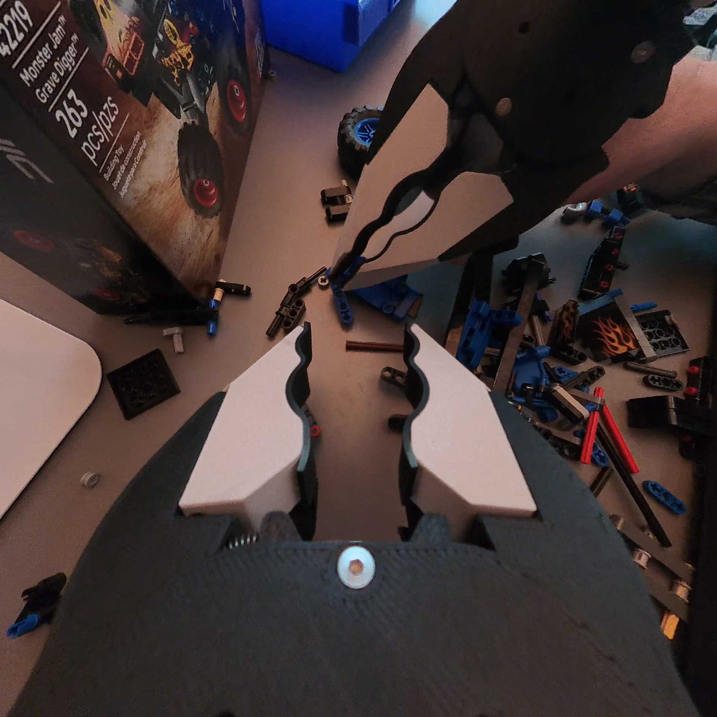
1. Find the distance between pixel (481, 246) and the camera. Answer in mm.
Approx. 144 mm.
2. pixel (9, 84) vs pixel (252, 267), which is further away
Pixel (252, 267).
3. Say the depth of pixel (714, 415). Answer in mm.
Approx. 184 mm.
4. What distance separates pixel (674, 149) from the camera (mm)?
Approx. 155 mm.
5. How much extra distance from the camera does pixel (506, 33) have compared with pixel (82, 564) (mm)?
Approx. 59 mm.
